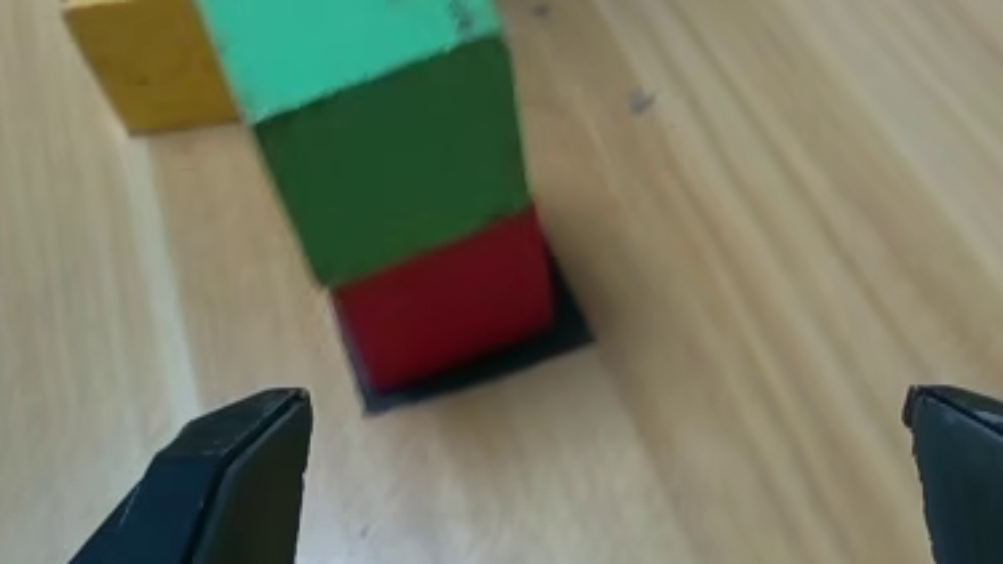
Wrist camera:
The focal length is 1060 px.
[request] In the real world, how wide is the red block at (469, 298)?
[reply] 1.6 in
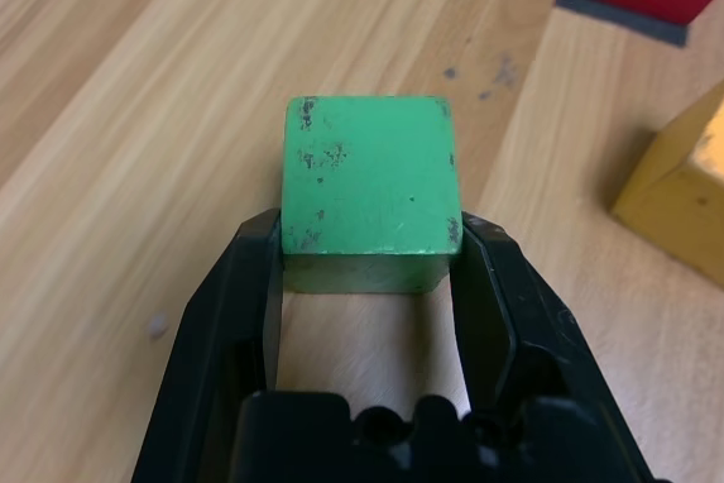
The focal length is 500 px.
[request] In the real world, how wide is the green block at (372, 190)?
[reply] 1.4 in
